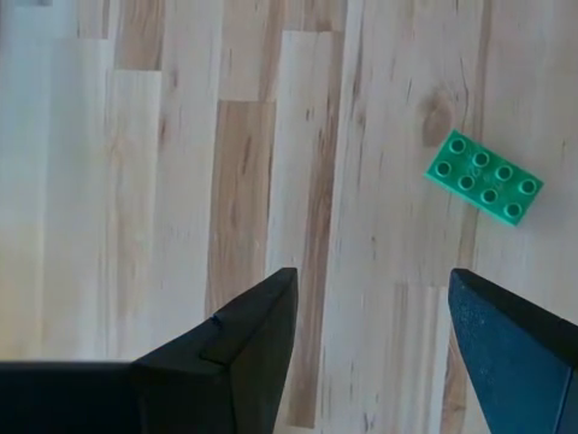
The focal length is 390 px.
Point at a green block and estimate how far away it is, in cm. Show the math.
Position in the image: (469, 169)
Edges: (438, 152), (531, 206)
Apparent size = √((531 − 438)² + (206 − 152)²) = 108 px
Actual size ≈ 6.5 cm
Depth = focal length × actual size / apparent size = 390 × 6.5 / 108 = 23.5 cm
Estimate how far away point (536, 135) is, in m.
0.250
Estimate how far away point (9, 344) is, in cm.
30.4
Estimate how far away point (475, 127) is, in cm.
25.4
